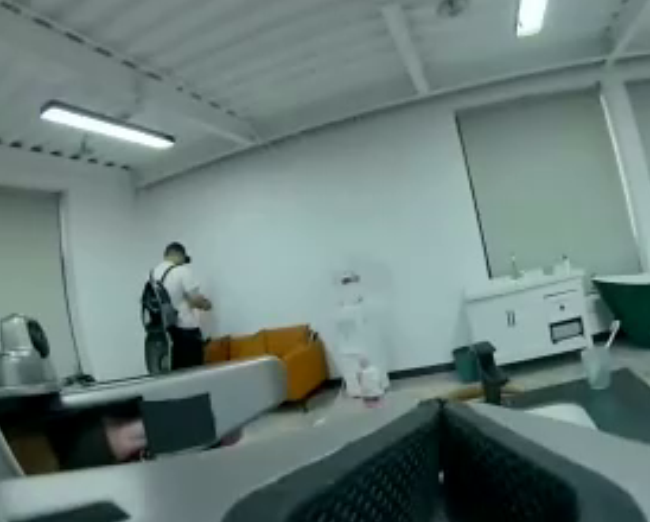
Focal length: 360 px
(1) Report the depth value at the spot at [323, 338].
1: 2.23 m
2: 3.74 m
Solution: 2
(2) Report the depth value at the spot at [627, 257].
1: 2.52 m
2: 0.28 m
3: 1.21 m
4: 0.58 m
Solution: 1
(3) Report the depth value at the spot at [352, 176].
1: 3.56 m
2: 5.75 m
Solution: 1
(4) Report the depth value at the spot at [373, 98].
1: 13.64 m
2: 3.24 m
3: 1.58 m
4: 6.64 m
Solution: 2
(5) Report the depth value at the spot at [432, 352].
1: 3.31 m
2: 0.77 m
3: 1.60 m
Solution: 1
